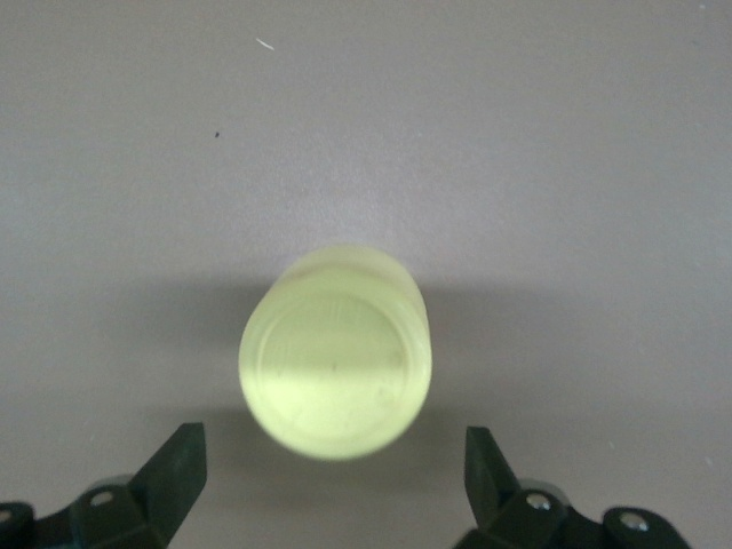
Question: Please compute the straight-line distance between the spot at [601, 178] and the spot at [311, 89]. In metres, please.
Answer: 0.141m.

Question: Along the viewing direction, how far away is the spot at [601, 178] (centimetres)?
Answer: 20.6cm.

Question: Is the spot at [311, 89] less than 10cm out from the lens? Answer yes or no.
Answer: No.

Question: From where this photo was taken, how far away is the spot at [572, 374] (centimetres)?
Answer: 20.9cm.

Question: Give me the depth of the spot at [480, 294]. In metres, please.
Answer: 0.207m.

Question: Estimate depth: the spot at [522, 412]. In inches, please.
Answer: 8.2in.

